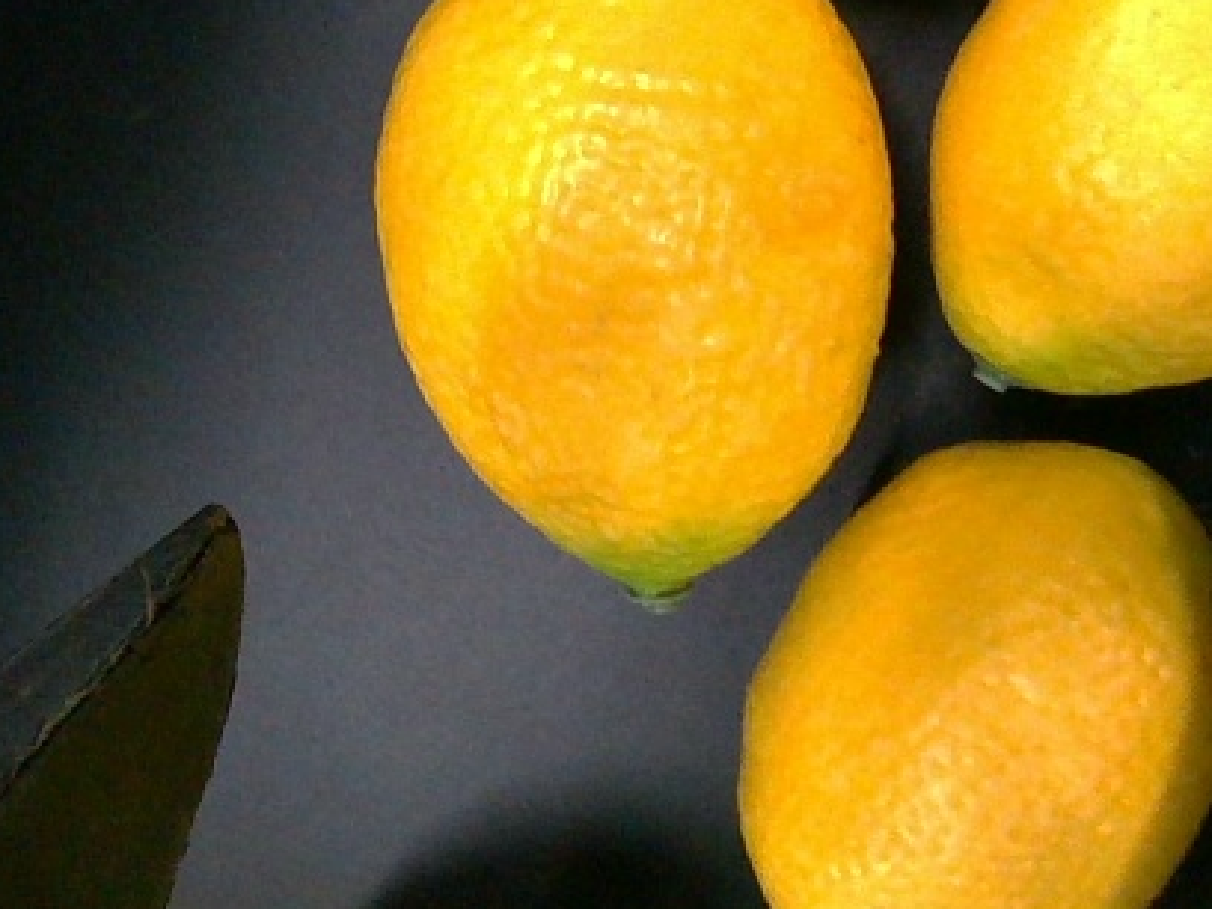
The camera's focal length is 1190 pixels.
As the image shows it, is the smaller plain yellow fruit at column 990, row 726 left or right of the lemon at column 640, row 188? -> right
Direction in the image for moving the smaller plain yellow fruit at column 990, row 726 to the lemon? Answer up or down. -> up
Is the lemon less wide than 100 millimetres? True or false? -> true
